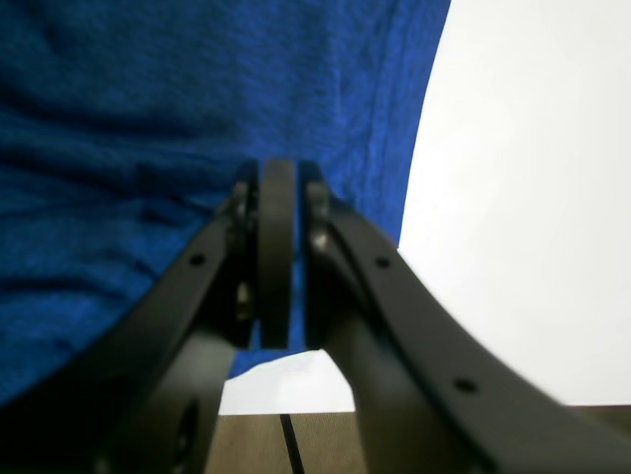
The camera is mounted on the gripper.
Input: Find the real distance, not the image one, between the spot at (56, 23) and the spot at (614, 314). Tell me briefly.
Output: Around 29.9 cm.
Input: Range to the spot at (473, 273)? Tell me briefly.
Output: 21.5 cm or so.
Input: camera to the spot at (238, 376) distance pls
Tell me briefly.
Output: About 19.9 cm.
Input: Which object, the spot at (614, 314) or the spot at (21, 306), has more distance to the camera? Answer in a sentence.
Output: The spot at (614, 314) is deeper.
